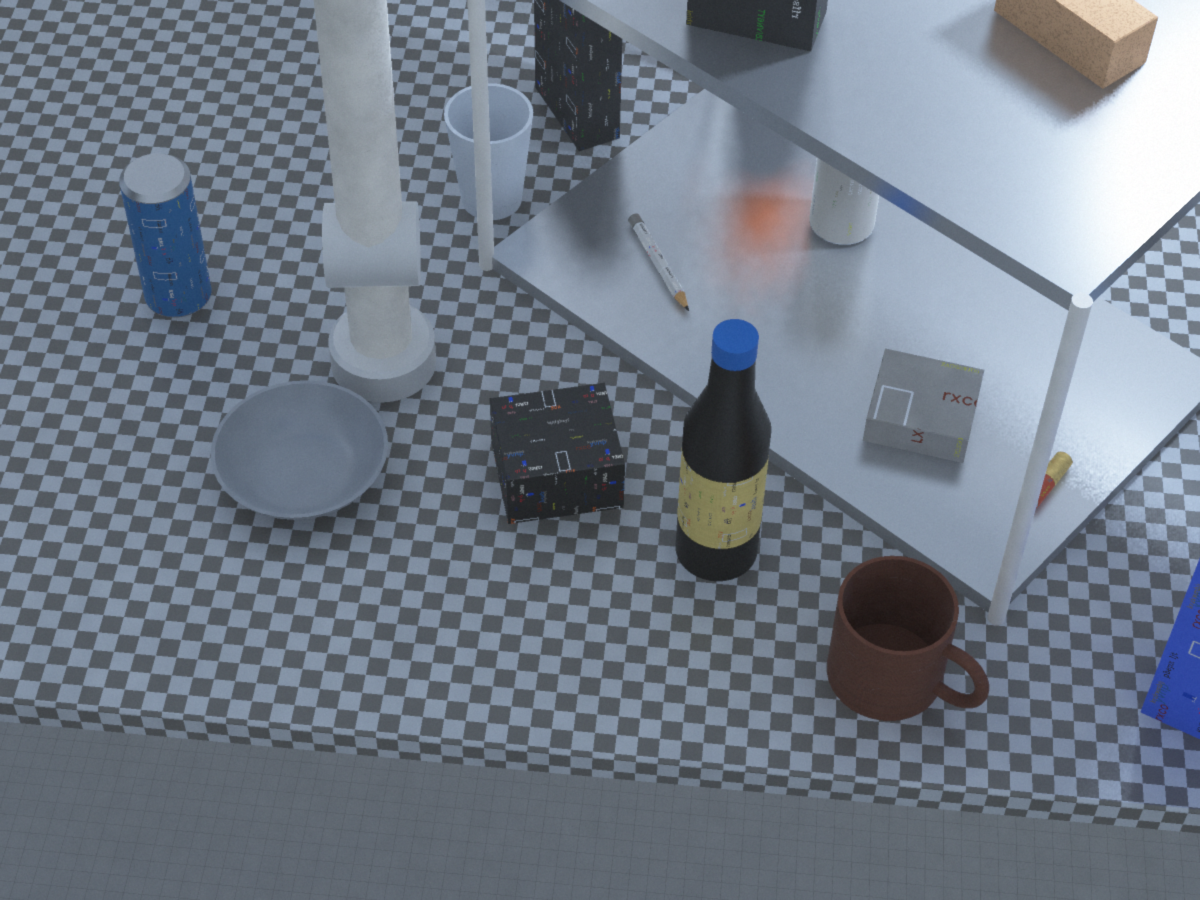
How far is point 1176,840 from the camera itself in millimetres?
2361

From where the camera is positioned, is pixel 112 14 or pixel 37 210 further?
pixel 112 14

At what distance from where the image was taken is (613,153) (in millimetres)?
1847

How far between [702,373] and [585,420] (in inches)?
4.98

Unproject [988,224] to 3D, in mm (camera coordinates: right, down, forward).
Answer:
(237, -138, 1332)

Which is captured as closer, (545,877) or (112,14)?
(112,14)

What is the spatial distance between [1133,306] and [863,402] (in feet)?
0.83

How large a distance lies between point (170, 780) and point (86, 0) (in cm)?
88.0

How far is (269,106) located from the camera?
1.88 metres

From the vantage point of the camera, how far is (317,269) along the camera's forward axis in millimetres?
1758

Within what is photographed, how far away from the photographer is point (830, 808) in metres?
2.38

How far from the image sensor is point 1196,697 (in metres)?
1.46

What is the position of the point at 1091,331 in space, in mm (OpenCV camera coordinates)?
(385, -93, 1706)

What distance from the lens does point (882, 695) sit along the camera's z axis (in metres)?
1.47

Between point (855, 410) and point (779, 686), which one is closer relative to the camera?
point (779, 686)

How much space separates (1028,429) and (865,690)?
0.28 m

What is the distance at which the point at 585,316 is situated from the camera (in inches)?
67.31

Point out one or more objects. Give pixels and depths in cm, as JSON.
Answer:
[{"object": "box", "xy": [557, 453], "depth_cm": 157.3}, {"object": "pencil", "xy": [658, 259], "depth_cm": 173.6}]
